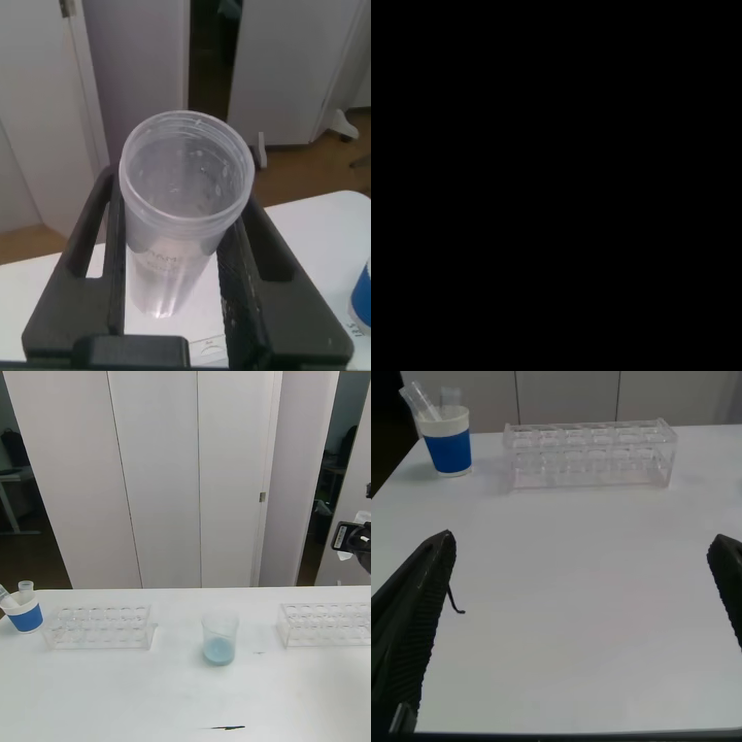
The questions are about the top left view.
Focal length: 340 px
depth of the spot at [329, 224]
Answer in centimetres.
45.8 cm
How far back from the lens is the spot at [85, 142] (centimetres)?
83.4 cm
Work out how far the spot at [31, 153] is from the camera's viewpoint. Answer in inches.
40.4 in
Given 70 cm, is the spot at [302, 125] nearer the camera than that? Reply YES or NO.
NO
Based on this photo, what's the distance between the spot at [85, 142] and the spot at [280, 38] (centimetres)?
86.5 cm
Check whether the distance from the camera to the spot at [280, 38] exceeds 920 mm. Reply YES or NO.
YES
